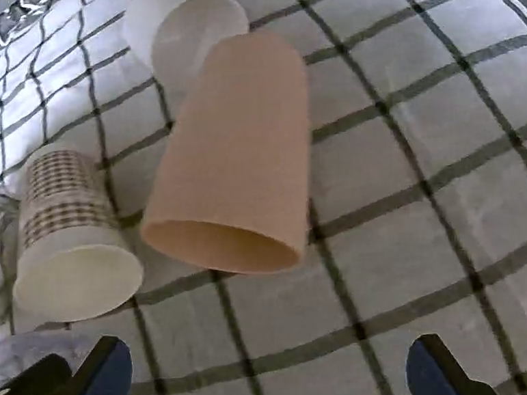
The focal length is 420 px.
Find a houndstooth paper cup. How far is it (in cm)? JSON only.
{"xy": [78, 270], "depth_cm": 20.6}
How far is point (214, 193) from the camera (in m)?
0.16
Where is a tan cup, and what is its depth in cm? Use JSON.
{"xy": [230, 193], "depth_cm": 15.8}
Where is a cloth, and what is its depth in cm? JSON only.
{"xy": [515, 193], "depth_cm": 18.2}
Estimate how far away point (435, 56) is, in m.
0.22
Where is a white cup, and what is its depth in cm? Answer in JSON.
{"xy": [177, 20], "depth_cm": 21.5}
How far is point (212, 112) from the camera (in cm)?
18.1
